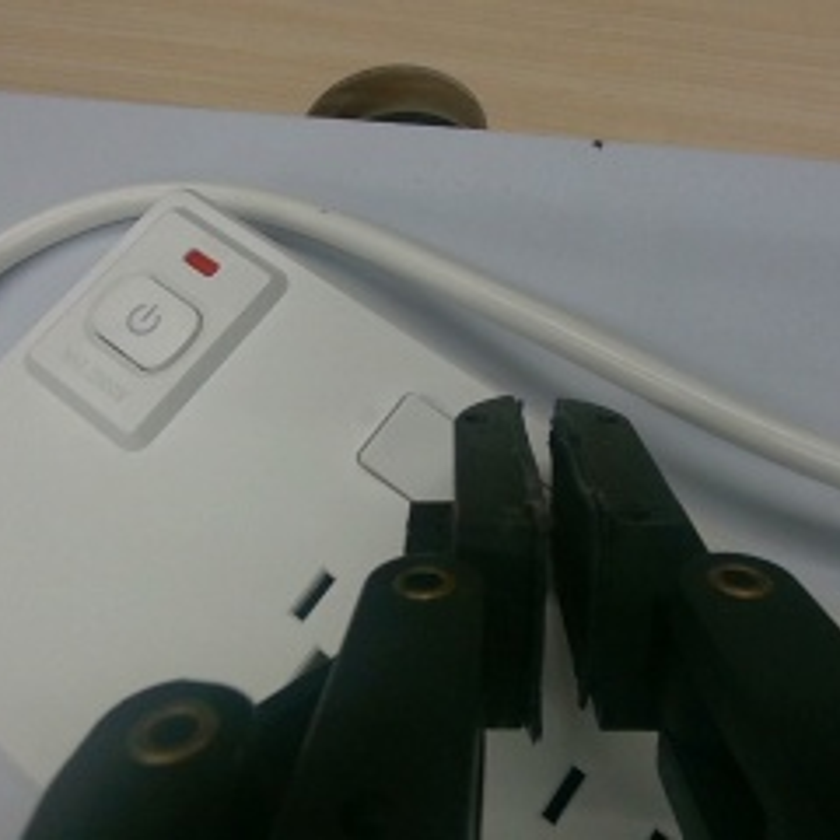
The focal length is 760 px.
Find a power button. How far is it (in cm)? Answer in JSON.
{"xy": [145, 323], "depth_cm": 12.6}
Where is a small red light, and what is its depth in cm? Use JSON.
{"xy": [197, 260], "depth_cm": 13.0}
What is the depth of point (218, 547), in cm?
11.4
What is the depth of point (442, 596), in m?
0.067
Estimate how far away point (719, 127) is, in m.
0.196
